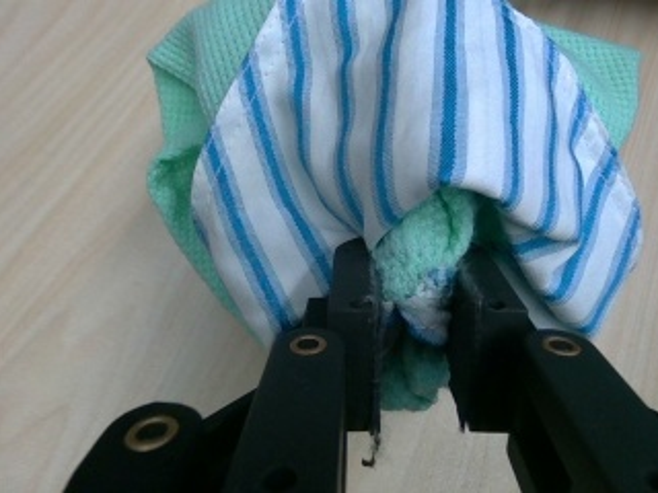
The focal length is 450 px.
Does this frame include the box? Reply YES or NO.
NO
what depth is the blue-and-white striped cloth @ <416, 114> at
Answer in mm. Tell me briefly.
Roughly 76 millimeters from the viewpoint.
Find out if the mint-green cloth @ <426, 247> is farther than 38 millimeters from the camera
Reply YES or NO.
YES
